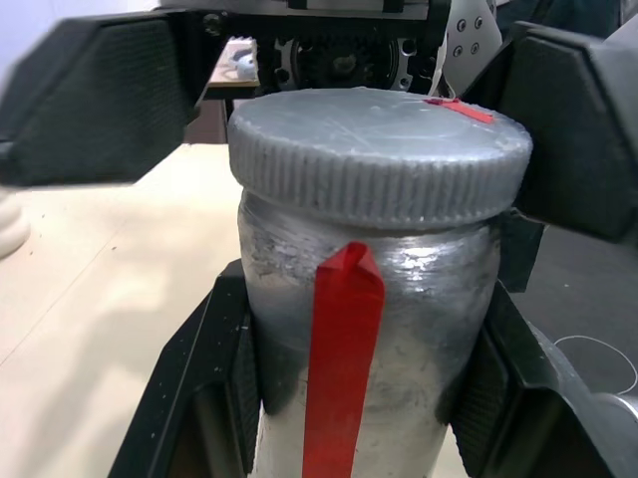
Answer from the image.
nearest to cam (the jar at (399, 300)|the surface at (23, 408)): the jar at (399, 300)
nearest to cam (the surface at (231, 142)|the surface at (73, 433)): the surface at (231, 142)
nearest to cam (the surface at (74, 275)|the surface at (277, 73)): the surface at (277, 73)
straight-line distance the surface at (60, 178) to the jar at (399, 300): 2.3 inches
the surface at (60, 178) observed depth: 2.6 inches
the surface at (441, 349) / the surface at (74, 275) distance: 15.8 inches
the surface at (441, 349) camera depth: 2.4 inches
